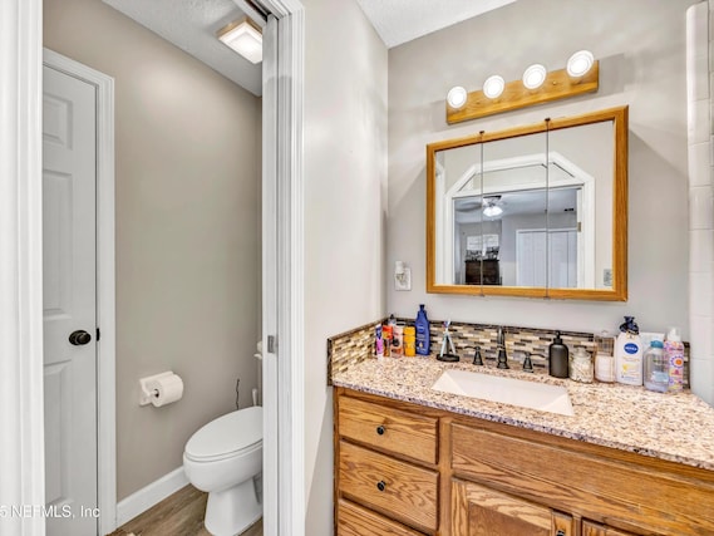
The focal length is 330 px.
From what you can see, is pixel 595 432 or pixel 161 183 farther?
pixel 161 183

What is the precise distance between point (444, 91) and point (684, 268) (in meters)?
1.26

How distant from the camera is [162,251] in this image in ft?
5.94

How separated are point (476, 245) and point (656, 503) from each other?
1.03 meters

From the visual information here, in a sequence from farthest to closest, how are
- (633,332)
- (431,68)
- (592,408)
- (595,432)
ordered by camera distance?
(431,68) > (633,332) > (592,408) > (595,432)

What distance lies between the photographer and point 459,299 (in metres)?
1.60

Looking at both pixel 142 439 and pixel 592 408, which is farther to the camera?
pixel 142 439

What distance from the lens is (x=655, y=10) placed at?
1.23 m

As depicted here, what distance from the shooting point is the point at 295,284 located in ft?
3.84

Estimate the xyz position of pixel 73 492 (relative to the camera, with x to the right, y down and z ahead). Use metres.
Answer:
(-1.23, 0.98, 1.45)

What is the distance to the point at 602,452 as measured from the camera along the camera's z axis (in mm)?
866

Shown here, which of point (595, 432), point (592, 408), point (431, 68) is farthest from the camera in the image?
point (431, 68)

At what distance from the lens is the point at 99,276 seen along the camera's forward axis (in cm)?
153

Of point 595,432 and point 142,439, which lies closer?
point 595,432

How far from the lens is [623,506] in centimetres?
84

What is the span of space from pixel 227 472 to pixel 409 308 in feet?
3.77

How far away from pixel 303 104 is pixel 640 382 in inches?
63.0

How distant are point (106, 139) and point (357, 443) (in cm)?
174

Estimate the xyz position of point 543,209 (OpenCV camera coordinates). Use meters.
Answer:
(0.80, -0.25, 1.39)

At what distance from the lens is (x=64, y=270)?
143 centimetres

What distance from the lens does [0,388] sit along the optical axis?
544 mm

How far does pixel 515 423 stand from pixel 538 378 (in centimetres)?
44

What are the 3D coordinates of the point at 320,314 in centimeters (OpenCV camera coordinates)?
(-14, 18, 129)
